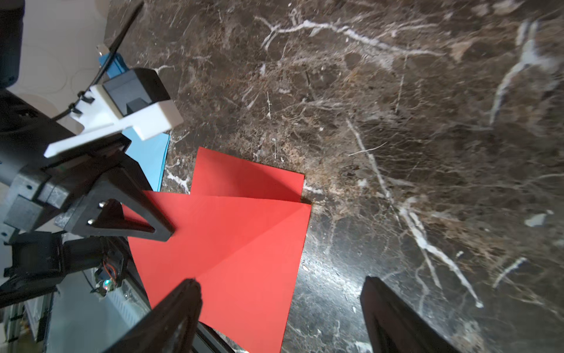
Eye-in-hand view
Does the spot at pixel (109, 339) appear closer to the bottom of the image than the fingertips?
Yes.
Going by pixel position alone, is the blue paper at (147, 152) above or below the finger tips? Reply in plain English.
The blue paper at (147, 152) appears above the finger tips in the photo.
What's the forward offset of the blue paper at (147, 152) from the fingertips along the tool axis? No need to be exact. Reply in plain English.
The approach depth from the fingertips to the blue paper at (147, 152) is about 30 centimetres.
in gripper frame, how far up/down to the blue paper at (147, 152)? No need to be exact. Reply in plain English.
The up/down move of the end effector in its own frame that lines it up with the blue paper at (147, 152) is 5 centimetres down.
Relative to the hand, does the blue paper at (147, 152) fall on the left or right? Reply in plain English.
In the photo, the blue paper at (147, 152) is found to the left of the gripper.
